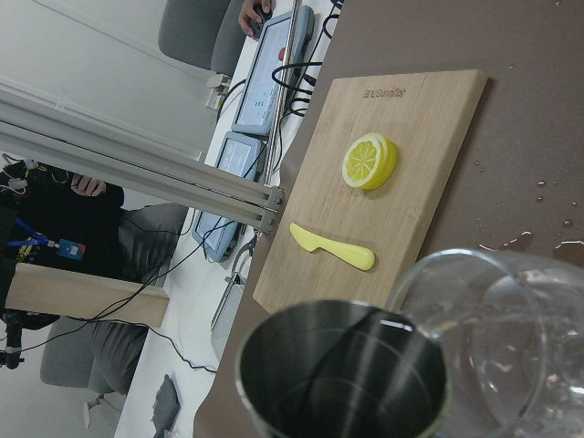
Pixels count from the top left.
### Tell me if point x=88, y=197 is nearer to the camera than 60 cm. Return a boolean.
false

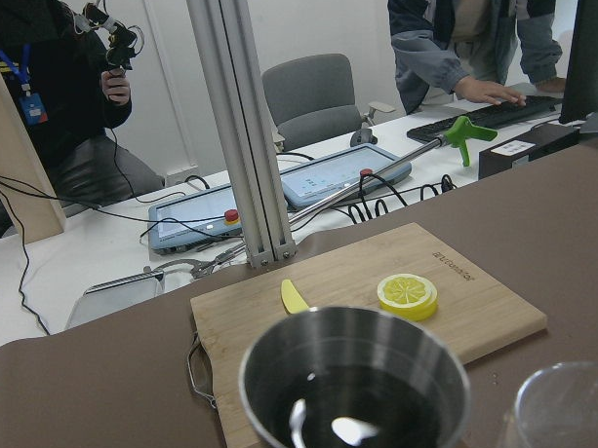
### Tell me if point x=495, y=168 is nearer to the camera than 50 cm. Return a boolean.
false

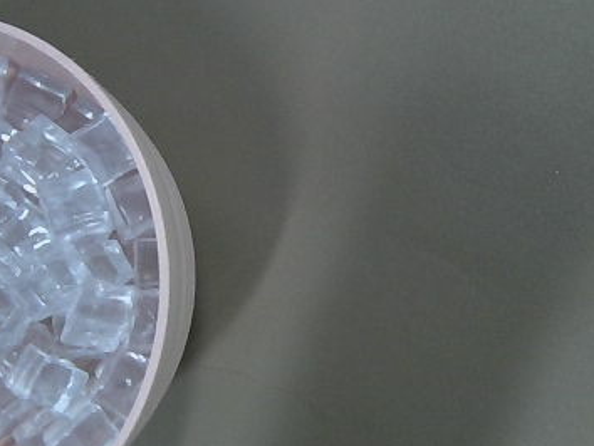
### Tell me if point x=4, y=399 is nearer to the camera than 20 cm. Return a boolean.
false

